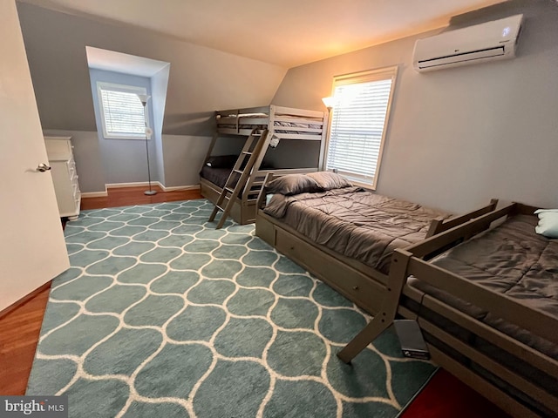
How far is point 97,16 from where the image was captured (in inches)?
108

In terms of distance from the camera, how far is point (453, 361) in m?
1.11

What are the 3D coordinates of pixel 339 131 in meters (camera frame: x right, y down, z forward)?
(0.92, -1.18, 3.76)

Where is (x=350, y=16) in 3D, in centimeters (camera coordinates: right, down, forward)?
(70, -187, 240)

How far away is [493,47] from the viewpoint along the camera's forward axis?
214 cm

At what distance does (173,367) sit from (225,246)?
1.54m

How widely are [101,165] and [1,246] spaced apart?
10.4ft

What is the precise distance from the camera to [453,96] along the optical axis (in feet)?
8.32

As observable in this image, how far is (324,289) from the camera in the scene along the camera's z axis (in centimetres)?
219

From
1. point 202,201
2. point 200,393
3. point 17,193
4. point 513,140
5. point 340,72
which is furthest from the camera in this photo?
point 202,201

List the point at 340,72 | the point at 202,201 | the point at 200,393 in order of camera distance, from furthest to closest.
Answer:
the point at 202,201
the point at 340,72
the point at 200,393

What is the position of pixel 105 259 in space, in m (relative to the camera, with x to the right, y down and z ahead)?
(-1.73, 0.51, 2.48)

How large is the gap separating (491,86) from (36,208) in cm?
401

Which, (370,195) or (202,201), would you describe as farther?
(202,201)

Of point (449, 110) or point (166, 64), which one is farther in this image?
point (166, 64)

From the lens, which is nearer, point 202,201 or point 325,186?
point 325,186

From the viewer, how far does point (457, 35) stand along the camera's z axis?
2316mm

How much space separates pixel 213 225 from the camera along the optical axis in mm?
3482

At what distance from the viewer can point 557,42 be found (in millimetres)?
1931

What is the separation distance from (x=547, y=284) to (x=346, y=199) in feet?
5.82

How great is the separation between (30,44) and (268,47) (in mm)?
2788

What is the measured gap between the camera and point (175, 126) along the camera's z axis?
4676mm

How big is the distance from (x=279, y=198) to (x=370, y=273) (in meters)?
1.28
